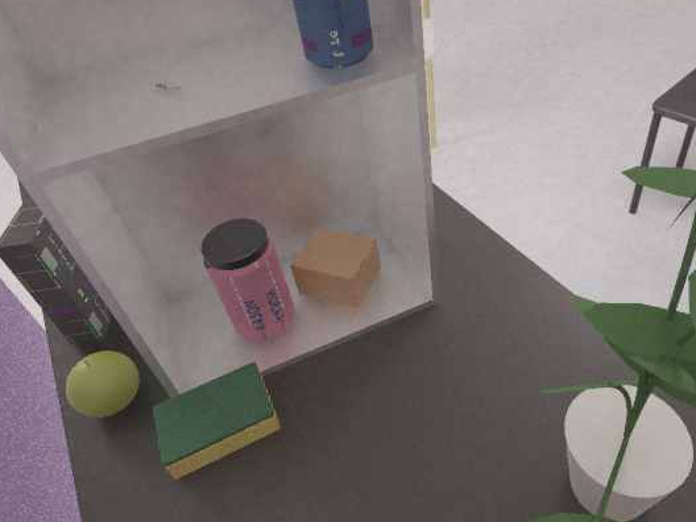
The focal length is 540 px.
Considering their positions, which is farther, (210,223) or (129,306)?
(210,223)

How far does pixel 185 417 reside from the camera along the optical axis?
573mm

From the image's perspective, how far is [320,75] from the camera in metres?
0.46

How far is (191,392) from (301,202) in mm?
262

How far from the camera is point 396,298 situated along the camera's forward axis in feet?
2.20

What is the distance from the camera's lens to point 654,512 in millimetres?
459

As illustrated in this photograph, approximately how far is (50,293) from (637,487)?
2.043ft

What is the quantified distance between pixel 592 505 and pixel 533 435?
0.287ft

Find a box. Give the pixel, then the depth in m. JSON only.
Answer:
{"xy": [53, 276], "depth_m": 0.634}

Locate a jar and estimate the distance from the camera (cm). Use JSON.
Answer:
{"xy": [248, 278], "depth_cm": 58.4}

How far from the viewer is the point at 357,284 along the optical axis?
2.136 feet

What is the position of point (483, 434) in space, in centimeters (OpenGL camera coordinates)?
(13.5, -17.2, -53.8)

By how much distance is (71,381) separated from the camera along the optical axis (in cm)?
59.7

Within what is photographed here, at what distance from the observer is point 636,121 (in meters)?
2.41

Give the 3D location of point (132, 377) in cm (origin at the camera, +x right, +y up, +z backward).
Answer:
(-22.9, -12.4, -61.5)

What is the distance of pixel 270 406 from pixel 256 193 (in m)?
0.26

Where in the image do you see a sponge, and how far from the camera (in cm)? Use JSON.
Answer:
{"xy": [214, 419], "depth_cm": 56.5}

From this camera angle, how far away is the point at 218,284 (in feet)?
1.95
